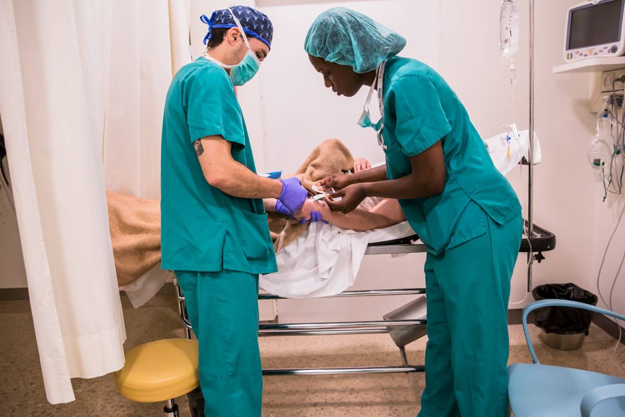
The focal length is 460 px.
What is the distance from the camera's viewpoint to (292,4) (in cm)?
233

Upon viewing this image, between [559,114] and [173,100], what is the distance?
78.1 inches

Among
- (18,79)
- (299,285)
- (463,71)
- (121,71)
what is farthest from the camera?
(463,71)

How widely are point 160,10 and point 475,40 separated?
1.51m

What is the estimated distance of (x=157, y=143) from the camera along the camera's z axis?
2.12 m

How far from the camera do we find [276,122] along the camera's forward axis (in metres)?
2.46

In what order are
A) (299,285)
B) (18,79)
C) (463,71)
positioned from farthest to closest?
1. (463,71)
2. (299,285)
3. (18,79)

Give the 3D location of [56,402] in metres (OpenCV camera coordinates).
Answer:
(-0.65, 0.49, 1.18)

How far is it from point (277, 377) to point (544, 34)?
6.99 ft

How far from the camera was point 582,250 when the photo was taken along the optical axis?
8.26ft

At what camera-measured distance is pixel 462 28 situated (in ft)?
7.55

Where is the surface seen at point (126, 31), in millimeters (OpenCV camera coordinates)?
(-782, -745, 1955)

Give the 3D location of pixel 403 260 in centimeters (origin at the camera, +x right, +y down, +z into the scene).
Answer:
(50, 29, 255)

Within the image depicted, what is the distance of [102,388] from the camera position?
7.13 feet

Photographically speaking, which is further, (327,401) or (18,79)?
(327,401)

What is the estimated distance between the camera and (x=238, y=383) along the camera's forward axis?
1.34m

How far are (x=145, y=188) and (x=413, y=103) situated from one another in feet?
4.50

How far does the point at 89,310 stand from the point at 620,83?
2361 millimetres

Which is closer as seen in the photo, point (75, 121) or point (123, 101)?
point (75, 121)

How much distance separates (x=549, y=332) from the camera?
2293mm

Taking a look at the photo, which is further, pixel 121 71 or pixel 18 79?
pixel 121 71

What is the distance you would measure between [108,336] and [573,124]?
2.33 metres

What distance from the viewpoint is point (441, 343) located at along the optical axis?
1538 millimetres
